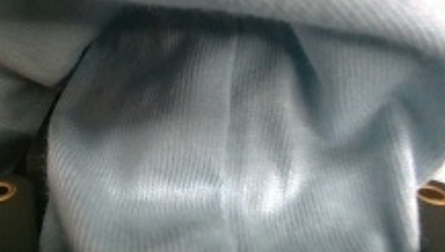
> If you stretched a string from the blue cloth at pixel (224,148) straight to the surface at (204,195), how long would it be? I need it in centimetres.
0.8
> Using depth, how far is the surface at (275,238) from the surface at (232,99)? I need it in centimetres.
2.1
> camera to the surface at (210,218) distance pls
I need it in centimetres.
6.5
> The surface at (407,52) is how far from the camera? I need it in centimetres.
6.6
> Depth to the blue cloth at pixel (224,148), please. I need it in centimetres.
6.9
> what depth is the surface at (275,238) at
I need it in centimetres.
6.7
